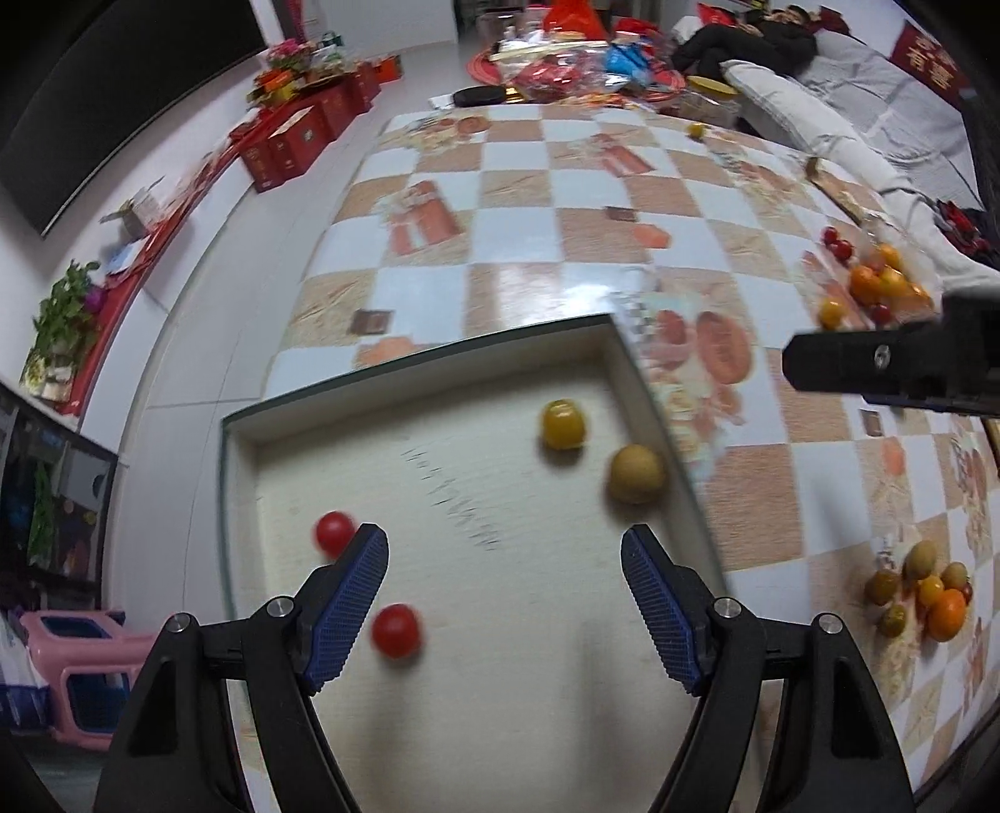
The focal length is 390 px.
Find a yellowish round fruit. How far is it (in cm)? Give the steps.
Location: (637, 478)
Endpoints: (629, 503), (645, 446)
Size in the image = √((645 − 629)² + (503 − 446)²) = 59 px
Actual size ≈ 2.6 cm
Depth = focal length × actual size / size in the image = 390 × 2.6 / 59 = 17.2 cm
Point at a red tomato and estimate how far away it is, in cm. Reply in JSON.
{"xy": [397, 625], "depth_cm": 13.8}
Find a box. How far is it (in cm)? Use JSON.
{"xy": [300, 139], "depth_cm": 128.1}
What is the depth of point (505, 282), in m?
0.236
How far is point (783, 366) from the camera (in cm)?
9.9
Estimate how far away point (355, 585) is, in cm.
8.9
